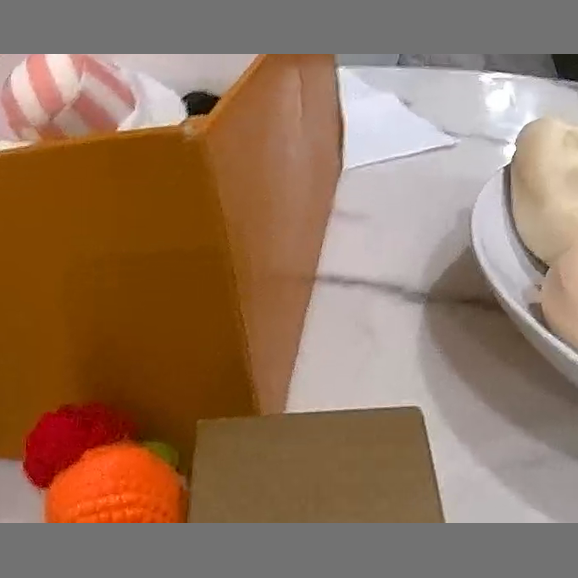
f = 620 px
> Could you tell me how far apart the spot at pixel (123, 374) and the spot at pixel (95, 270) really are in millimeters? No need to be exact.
36
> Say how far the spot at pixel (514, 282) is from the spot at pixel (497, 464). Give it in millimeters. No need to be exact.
66
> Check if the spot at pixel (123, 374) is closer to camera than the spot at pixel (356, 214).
Yep
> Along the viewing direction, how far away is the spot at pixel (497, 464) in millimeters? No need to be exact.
191
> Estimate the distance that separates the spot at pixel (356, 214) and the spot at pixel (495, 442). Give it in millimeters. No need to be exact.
155
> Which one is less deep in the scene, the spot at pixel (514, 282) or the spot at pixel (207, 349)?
spot at pixel (207, 349)
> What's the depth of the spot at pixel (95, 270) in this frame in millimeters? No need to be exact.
151
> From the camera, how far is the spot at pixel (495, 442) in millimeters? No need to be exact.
198
